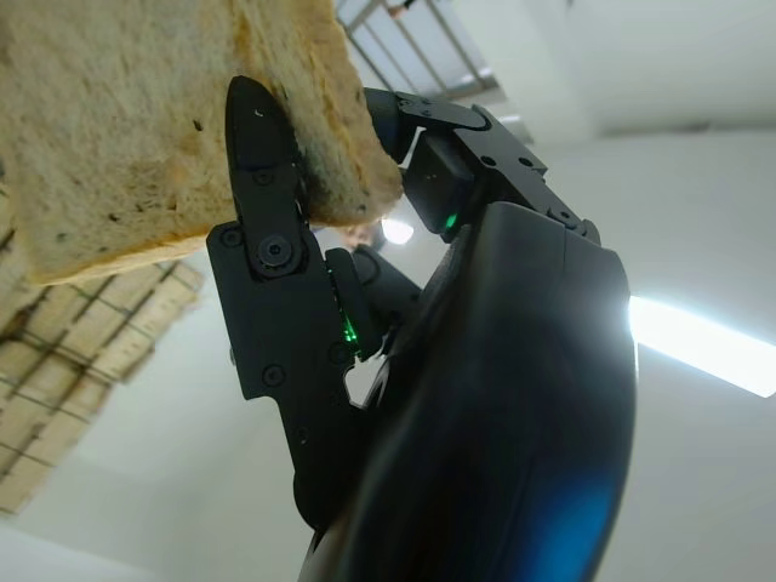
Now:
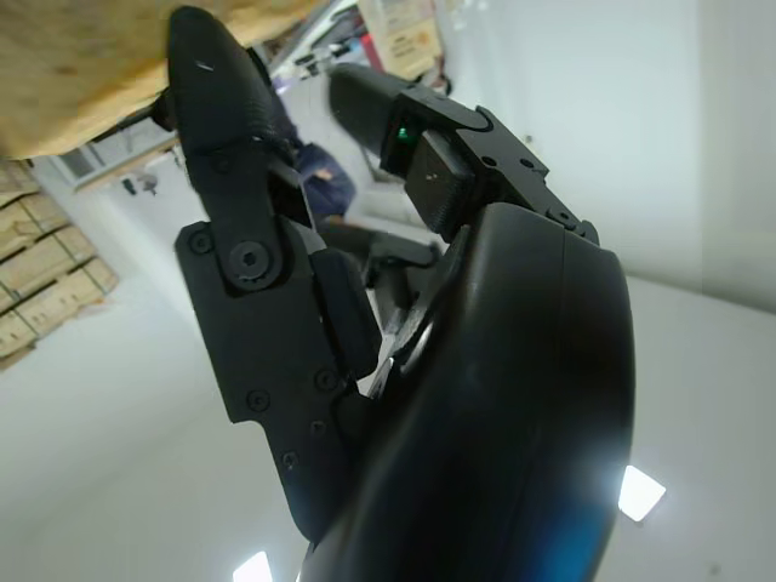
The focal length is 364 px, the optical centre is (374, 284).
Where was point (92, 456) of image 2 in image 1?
[226, 429]
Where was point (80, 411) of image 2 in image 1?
[206, 395]
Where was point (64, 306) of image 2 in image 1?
[167, 310]
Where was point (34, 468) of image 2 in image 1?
[183, 448]
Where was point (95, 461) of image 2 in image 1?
[229, 433]
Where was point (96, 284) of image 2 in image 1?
[186, 285]
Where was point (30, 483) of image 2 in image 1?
[184, 460]
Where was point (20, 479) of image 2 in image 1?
[174, 459]
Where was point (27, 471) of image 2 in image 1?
[178, 451]
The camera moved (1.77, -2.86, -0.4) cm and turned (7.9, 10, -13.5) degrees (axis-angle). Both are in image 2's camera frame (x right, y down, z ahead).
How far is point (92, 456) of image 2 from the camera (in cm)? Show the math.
Match in image 1: (226, 429)
Lens distortion: small
Without the rotation = (226, 429) rotated by (-7.9, -10, 13.5) degrees = (90, 455)
Parallax in x = 90 - 92 = -2 px, too small to triangulate
Depth by eye ~ 303.6 cm
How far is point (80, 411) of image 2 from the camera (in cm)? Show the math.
Match in image 1: (206, 395)
Lens distortion: small
Without the rotation = (206, 395) rotated by (-7.9, -10, 13.5) degrees = (78, 410)
Parallax in x = 78 - 80 = -2 px, too small to triangulate
Depth by eye ~ 299.7 cm
